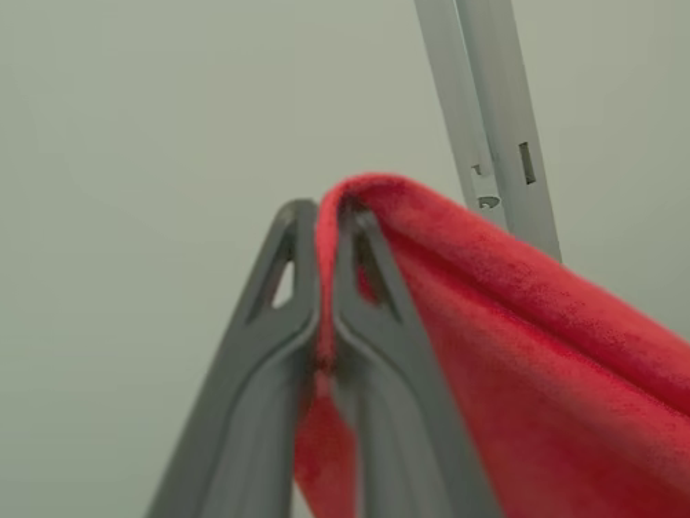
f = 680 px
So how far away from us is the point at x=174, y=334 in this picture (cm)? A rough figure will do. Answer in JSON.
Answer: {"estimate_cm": 48}
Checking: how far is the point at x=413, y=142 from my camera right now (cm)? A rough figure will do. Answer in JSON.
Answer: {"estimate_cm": 49}
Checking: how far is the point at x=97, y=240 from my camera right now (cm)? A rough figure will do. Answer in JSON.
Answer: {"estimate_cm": 44}
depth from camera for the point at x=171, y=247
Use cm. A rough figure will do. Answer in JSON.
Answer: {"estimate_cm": 46}
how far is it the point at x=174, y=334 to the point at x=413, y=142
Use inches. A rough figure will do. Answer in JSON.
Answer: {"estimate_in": 9}
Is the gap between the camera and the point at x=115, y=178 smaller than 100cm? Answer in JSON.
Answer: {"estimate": true}
